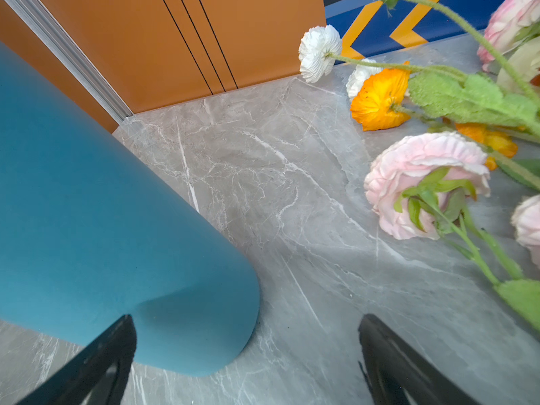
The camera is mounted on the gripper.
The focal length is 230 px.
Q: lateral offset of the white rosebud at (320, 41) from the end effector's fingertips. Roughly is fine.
94 mm right, roughly.
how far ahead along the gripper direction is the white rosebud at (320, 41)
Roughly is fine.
Around 263 mm to go.
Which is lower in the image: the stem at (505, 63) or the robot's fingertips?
In the image, the robot's fingertips appear lower than the stem at (505, 63).
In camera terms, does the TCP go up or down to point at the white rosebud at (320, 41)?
Nudge it up.
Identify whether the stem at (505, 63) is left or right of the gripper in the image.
Right, as far as I can tell.
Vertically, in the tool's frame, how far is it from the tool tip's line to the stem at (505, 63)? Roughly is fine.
94 mm up relative to the gripper axis.
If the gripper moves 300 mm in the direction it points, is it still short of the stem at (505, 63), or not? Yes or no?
No.
